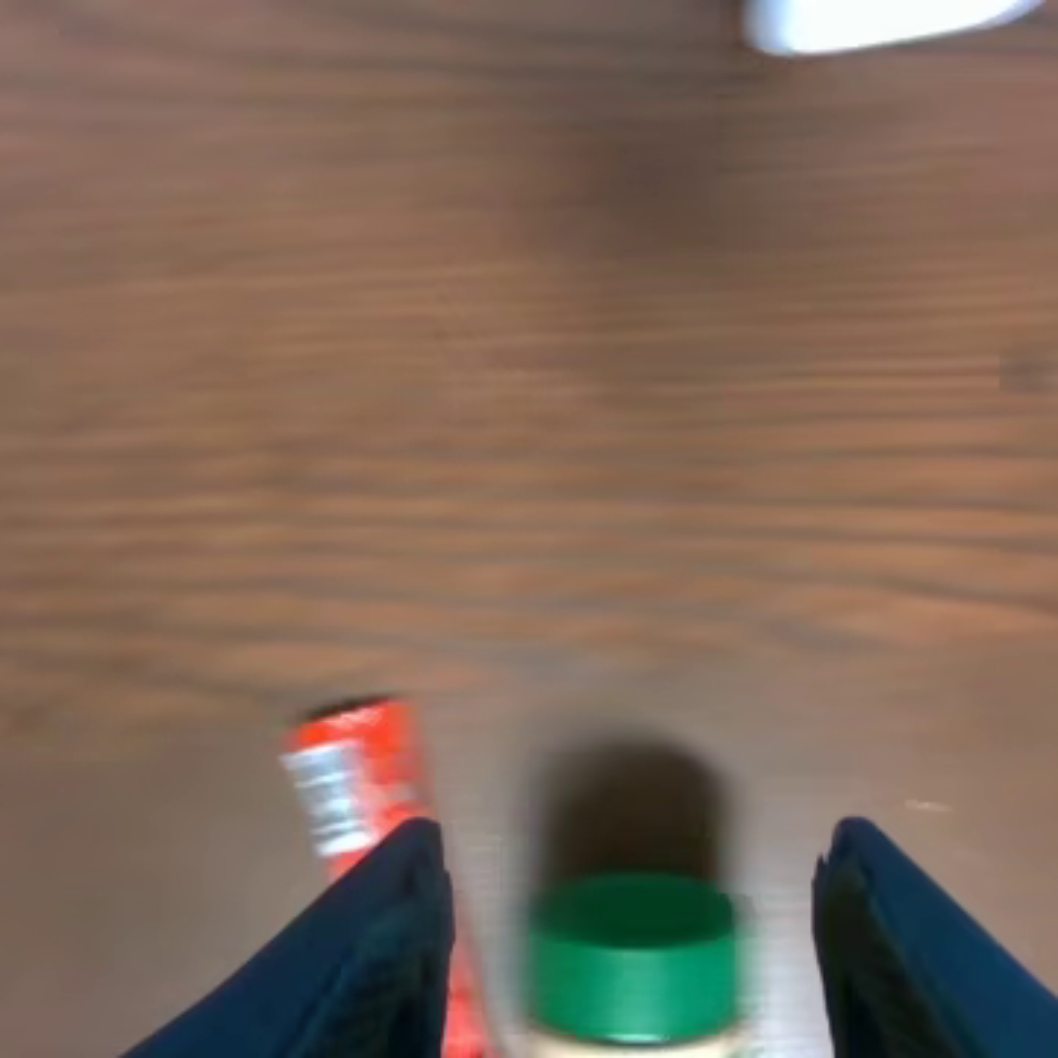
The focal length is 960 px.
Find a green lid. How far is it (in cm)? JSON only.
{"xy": [633, 930], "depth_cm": 25.3}
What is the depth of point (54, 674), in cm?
30.2
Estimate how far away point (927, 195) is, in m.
0.32
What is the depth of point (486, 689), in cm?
30.4
